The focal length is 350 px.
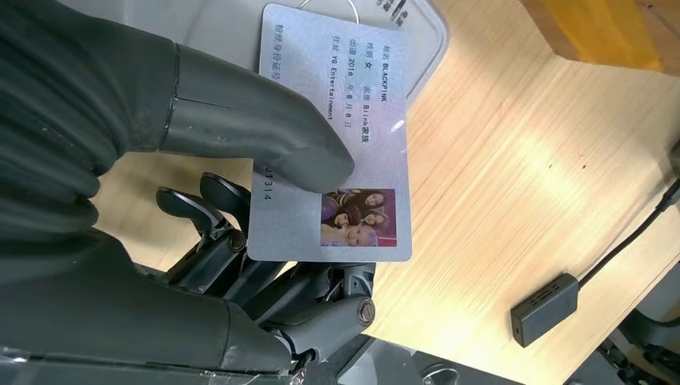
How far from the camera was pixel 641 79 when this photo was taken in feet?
0.918

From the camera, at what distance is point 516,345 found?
1.194 ft
